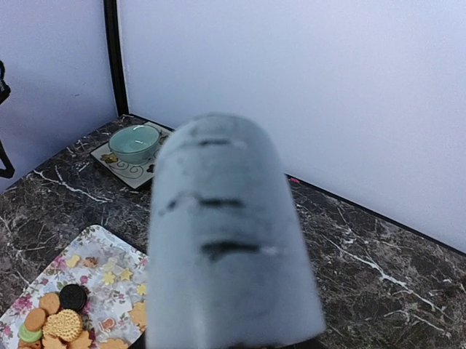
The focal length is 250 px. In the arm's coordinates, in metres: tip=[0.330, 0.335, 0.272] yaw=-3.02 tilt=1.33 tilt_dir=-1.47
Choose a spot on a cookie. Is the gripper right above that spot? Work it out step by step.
Cookie: at (49, 302)
Going straight down, the gripper lands at: (227, 301)
Gap right in the image ≈ -0.259 m
Gap up in the image ≈ 0.055 m
Image right, in the arm's axes = (cos(yaw), sin(yaw)) = (cos(-3.02), sin(-3.02)) = (-0.993, -0.121)
Image up, in the arm's axes = (-sin(yaw), cos(yaw)) = (0.121, -0.993)
Move = gap right · image right + gap up · image up = -0.259 · (-0.993, -0.121) + 0.055 · (0.121, -0.993) = (0.264, -0.023) m
New position = tip + move = (0.330, 0.335) + (0.264, -0.023) = (0.594, 0.312) m
Distance to move = √(0.264² + (-0.023)²) = 0.265 m
Lined up (within 0.02 m)? 0.265 ≥ 0.02, so no
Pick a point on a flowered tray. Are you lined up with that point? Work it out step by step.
Flowered tray: at (111, 301)
Going straight down, the gripper lands at: (227, 301)
Gap right in the image ≈ -0.155 m
Gap up in the image ≈ 0.082 m
Image right, in the arm's axes = (cos(yaw), sin(yaw)) = (cos(-3.02), sin(-3.02)) = (-0.993, -0.121)
Image up, in the arm's axes = (-sin(yaw), cos(yaw)) = (0.121, -0.993)
Move = gap right · image right + gap up · image up = -0.155 · (-0.993, -0.121) + 0.082 · (0.121, -0.993) = (0.164, -0.063) m
New position = tip + move = (0.330, 0.335) + (0.164, -0.063) = (0.494, 0.272) m
Distance to move = √(0.164² + (-0.063)²) = 0.176 m
Lined up (within 0.02 m)? 0.176 ≥ 0.02, so no
